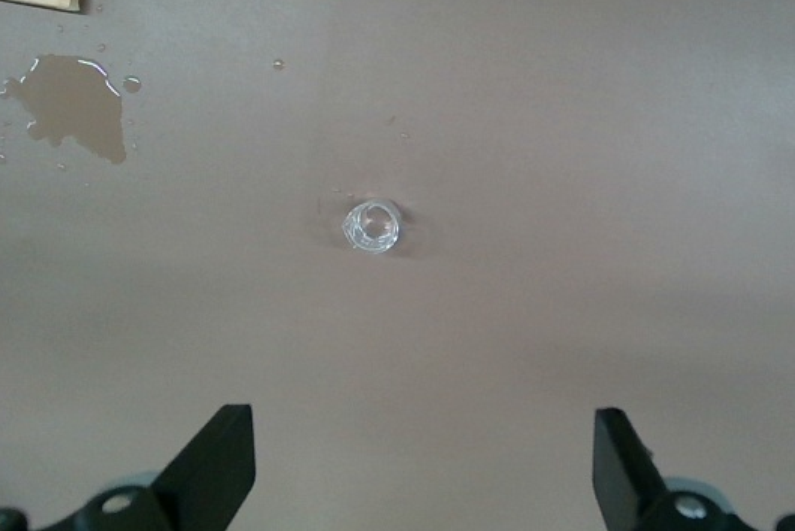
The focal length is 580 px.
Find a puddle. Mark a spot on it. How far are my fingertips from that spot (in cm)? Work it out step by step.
Where the fingertips would meet: at (428, 420), depth ≈ 16.4 cm
Puddle: at (69, 100), depth ≈ 57.2 cm
Forward = object depth - fingertip depth = 57.2 - 16.4 = 40.8 cm
Right of the fingertips ≈ -38.3 cm
Down from the fingertips ≈ -16.7 cm
Straight-line distance = sqrt(forward^2 + right^2 + down^2) = sqrt(40.8^2 + (-38.3)^2 + (-16.7)^2) = 58.4 cm
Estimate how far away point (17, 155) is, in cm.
57.8
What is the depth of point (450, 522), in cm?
64.4
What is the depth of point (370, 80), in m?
0.576
